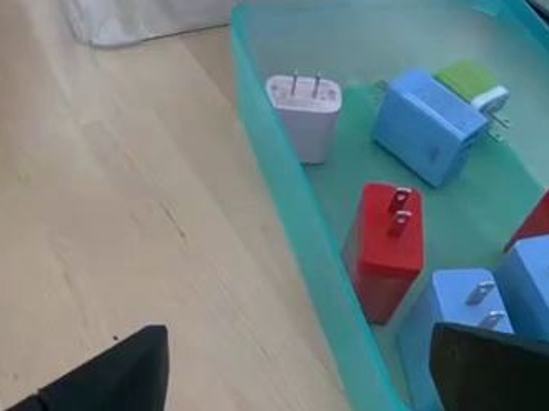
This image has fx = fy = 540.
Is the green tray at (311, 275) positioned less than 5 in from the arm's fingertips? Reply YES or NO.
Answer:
NO.
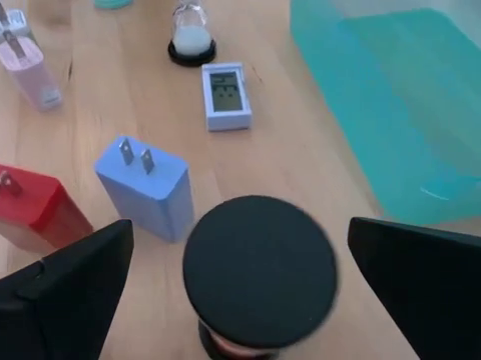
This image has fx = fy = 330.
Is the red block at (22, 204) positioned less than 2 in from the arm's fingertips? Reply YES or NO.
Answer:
NO.
